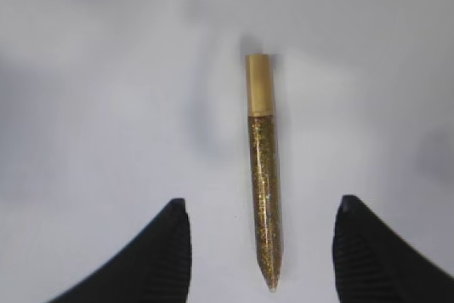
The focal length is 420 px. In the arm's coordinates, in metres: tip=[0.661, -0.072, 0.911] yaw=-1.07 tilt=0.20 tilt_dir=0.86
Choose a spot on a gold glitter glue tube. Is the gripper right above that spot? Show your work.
Gold glitter glue tube: pixel (263, 139)
Where the gripper would land: (269, 125)
Error right in the image ≈ -0.004 m
Error up in the image ≈ -0.007 m
Image right, in the arm's axes = (cos(yaw), sin(yaw)) = (cos(-1.07), sin(-1.07)) = (0.480, -0.877)
Image up, in the arm's axes = (-sin(yaw), cos(yaw)) = (0.877, 0.480)
Move = error right × image right + error up × image up = -0.004 × (0.480, -0.877) + (-0.007) × (0.877, 0.480) = (-0.008, 0.000) m
New position = tip + move = (0.661, -0.072) + (-0.008, 0.000) = (0.653, -0.072) m
Distance to move = √((-0.008)² + 0.000²) = 0.008 m
Lined up (within 0.02 m)? 0.008 < 0.02, so yes
